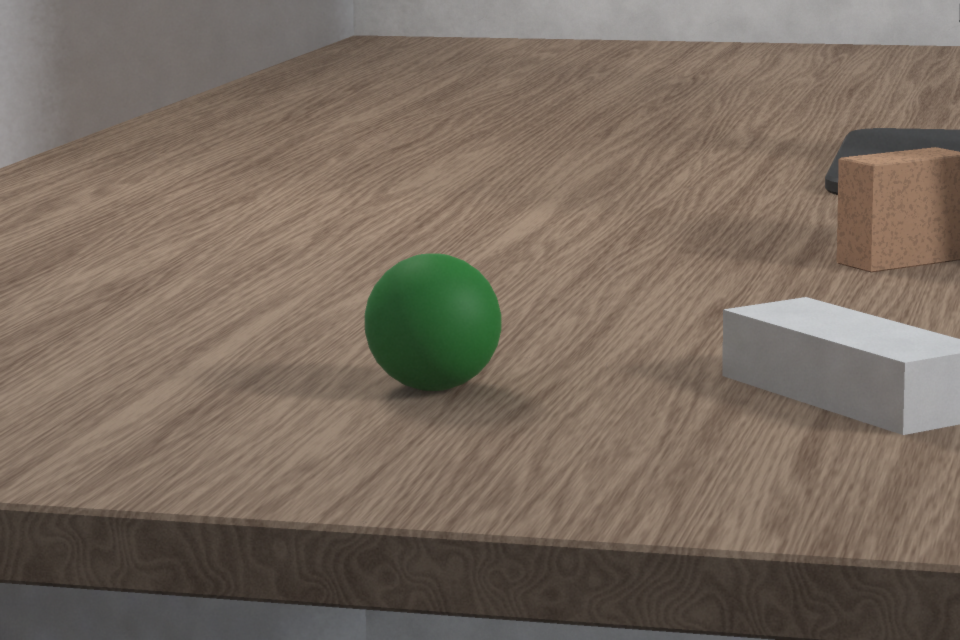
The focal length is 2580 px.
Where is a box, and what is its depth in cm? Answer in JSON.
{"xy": [899, 209], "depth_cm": 129.7}
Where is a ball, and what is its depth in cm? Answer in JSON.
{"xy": [432, 322], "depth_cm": 103.6}
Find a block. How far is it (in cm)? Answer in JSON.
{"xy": [846, 363], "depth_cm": 101.6}
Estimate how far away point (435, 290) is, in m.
1.039
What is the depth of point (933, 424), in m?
0.999
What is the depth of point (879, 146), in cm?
163.5
